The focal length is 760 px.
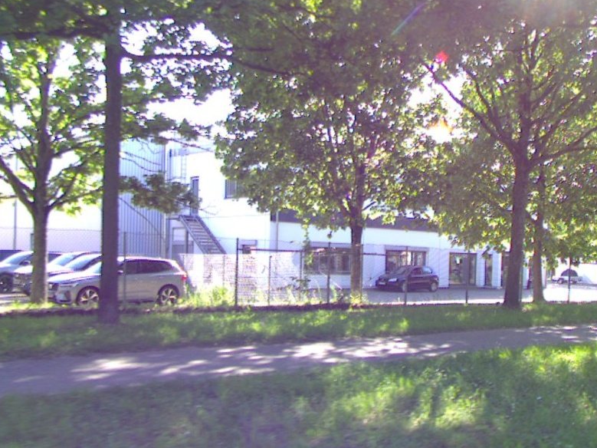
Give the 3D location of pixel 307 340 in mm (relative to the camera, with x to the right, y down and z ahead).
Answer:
(150, 1833, 12368)

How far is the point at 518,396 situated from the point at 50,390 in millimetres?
4730

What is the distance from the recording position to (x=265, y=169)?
932 inches

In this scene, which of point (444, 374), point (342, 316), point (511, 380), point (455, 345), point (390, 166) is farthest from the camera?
point (390, 166)

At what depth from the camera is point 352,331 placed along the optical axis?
43.9 ft

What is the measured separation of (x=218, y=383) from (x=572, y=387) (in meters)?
3.98

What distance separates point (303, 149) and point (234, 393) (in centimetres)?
1243

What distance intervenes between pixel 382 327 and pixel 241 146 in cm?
934

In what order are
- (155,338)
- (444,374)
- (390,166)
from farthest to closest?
1. (390,166)
2. (155,338)
3. (444,374)

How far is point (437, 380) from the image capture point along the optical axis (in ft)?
27.7

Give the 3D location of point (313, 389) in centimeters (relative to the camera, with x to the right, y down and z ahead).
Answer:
(15, 164, 779)

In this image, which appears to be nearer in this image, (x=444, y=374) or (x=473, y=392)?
(x=473, y=392)

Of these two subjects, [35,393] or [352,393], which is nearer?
[35,393]

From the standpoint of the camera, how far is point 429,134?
20.8m

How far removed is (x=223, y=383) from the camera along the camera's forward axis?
302 inches

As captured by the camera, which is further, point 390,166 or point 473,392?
point 390,166

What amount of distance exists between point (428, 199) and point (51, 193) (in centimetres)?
1001

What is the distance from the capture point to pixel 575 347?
38.9 feet

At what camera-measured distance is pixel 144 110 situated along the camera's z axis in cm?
1694

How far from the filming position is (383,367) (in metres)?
9.12

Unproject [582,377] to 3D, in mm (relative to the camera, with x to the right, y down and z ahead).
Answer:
(3475, 1812, 9298)

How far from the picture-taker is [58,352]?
9.71 meters

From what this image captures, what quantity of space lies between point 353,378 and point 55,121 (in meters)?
11.3
